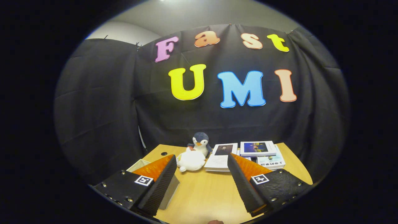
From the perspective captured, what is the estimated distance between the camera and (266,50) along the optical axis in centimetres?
55.3

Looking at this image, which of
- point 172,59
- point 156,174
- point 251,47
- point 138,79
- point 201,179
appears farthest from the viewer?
point 138,79

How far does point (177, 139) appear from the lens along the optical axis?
0.94 meters

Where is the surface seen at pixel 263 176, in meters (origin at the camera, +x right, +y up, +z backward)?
(0.058, -0.065, -0.067)

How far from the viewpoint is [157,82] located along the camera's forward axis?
34.03 inches

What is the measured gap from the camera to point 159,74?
848 mm

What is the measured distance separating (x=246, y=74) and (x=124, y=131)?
1293mm

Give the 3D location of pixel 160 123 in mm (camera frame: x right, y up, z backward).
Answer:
(-410, -84, -950)

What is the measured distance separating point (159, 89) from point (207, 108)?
495 millimetres

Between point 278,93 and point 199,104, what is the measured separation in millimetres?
657

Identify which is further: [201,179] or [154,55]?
[154,55]

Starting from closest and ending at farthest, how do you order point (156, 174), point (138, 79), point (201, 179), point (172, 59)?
1. point (156, 174)
2. point (201, 179)
3. point (172, 59)
4. point (138, 79)

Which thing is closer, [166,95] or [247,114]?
[247,114]

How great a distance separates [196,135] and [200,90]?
40.4cm

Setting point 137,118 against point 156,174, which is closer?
point 156,174

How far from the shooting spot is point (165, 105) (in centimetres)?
89.1

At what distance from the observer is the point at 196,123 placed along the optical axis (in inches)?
33.46

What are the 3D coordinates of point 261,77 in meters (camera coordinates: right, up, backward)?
(0.455, 0.333, -0.633)

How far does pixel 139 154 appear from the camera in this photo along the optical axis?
3.214 feet

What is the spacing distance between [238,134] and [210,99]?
39.5 cm

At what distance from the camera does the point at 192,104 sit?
2.697 feet

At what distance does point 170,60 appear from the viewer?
31.23 inches

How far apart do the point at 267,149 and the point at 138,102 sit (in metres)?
1.29
